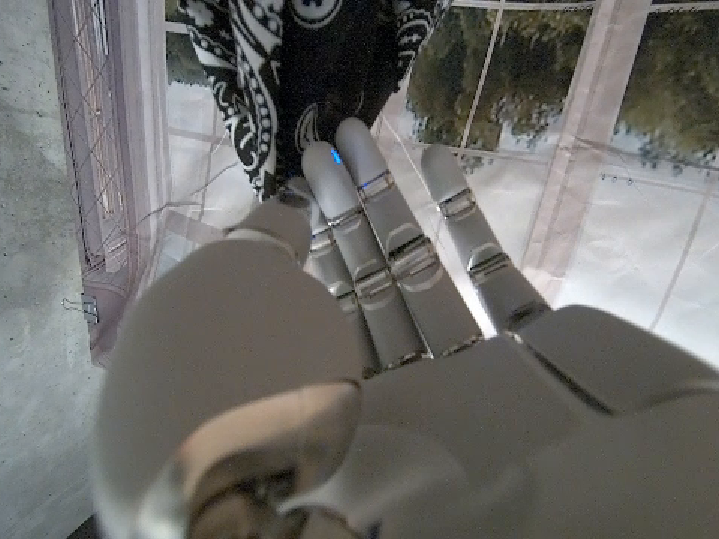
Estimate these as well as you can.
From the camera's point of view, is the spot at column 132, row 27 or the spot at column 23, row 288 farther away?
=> The spot at column 23, row 288 is farther.
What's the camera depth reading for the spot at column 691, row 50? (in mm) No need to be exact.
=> Roughly 262 mm from the viewpoint.
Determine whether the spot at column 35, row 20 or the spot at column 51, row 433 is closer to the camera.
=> Going with the spot at column 35, row 20.
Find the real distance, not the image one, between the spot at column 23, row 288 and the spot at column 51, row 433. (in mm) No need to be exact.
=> Roughly 360 mm.
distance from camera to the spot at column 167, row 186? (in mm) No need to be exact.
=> Estimated at 542 mm.
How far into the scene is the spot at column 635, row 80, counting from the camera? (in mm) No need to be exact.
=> 275 mm from the camera.
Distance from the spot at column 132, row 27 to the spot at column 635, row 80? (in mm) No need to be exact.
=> approx 611 mm
